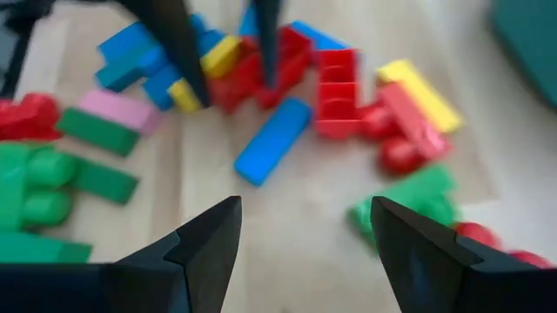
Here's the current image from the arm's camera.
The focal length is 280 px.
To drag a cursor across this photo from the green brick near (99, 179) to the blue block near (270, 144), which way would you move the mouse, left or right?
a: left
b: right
b
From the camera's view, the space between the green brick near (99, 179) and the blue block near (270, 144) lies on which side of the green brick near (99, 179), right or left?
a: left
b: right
b
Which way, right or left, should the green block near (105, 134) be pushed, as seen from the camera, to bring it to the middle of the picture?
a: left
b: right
b
